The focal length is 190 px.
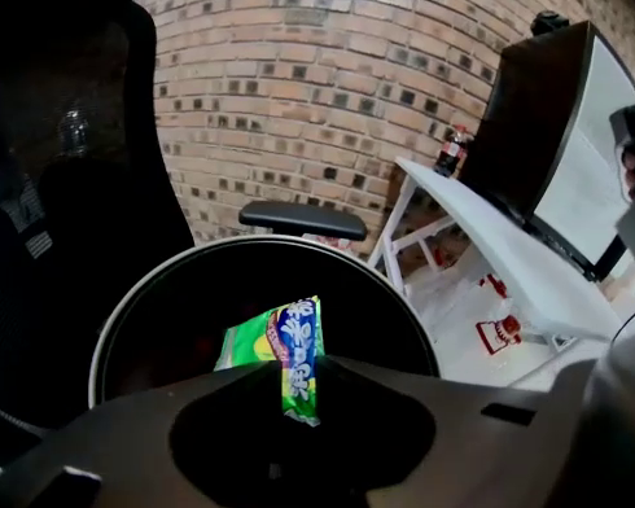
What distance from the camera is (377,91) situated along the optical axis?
507 mm

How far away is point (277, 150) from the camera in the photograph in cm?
63.7

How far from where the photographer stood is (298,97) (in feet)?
1.762

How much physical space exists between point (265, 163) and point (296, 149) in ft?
0.411

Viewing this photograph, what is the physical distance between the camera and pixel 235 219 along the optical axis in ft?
2.630

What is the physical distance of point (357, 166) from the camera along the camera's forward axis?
2.119 ft

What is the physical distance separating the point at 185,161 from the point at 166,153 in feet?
0.362

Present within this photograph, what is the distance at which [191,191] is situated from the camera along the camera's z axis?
0.738m

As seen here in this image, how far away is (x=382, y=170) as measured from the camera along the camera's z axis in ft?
2.109

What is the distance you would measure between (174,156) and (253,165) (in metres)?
0.370

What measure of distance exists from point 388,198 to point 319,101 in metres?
0.401

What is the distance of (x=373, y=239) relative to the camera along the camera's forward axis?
793 millimetres

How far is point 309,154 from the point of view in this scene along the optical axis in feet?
2.093

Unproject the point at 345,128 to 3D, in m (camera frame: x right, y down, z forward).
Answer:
(0.097, -0.403, 0.583)

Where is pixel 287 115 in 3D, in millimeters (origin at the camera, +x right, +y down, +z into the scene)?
(-89, -456, 570)

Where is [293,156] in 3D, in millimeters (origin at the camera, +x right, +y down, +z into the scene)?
(-77, -342, 644)

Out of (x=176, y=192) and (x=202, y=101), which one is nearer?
(x=202, y=101)

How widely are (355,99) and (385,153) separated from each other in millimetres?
197

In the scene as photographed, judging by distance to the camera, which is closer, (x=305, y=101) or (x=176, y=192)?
(x=305, y=101)

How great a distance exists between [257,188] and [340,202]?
32.1cm
